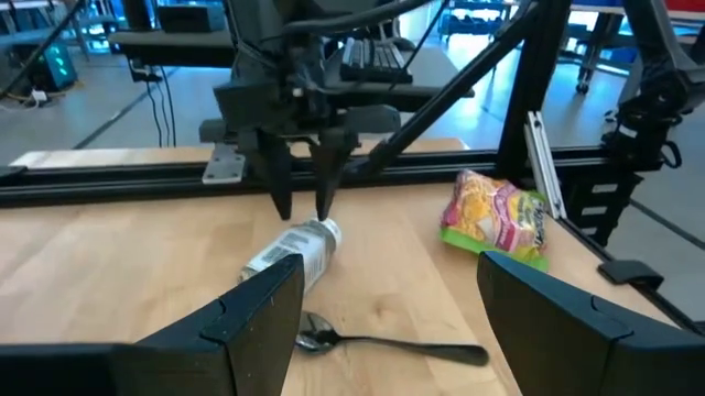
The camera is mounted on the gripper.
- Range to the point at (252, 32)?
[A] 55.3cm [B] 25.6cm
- [B]
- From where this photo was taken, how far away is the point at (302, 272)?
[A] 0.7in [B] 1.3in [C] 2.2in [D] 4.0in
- [D]
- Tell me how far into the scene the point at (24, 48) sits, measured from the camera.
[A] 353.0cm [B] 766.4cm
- [A]
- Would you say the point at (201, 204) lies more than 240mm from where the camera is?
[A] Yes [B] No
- [A]
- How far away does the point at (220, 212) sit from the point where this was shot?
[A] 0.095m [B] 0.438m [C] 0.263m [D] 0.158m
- [B]
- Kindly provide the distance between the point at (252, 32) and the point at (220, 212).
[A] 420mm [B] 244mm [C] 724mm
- [B]
